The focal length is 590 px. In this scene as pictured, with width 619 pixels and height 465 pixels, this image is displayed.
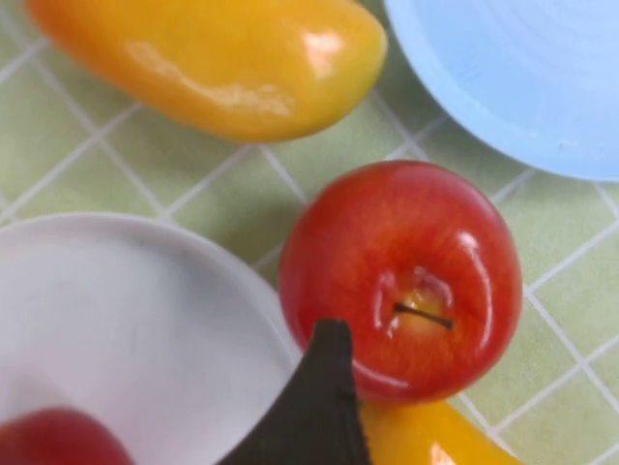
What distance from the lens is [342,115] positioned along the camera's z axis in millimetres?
198

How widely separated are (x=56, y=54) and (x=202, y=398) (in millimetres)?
146

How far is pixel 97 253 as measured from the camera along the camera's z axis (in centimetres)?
23.3

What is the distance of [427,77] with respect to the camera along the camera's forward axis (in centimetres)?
21.8

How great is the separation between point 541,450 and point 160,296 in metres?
0.171

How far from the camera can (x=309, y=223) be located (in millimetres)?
185

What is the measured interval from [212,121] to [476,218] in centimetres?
8.7

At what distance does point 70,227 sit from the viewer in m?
0.221

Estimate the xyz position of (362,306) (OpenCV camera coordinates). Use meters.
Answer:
(0.017, 0.018, 0.173)

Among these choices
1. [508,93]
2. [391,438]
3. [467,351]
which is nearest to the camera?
[467,351]

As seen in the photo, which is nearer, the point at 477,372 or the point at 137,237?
the point at 477,372

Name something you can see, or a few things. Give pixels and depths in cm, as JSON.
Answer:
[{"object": "white plate", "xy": [127, 310], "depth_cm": 23.6}]

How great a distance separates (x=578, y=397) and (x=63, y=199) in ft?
0.738

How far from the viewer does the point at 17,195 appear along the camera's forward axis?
0.233 m

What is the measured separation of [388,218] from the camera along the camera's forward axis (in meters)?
0.172

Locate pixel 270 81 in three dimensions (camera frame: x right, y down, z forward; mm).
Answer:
(-11, -50, 181)

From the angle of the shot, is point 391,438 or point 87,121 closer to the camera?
point 391,438

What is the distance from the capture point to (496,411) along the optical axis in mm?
247
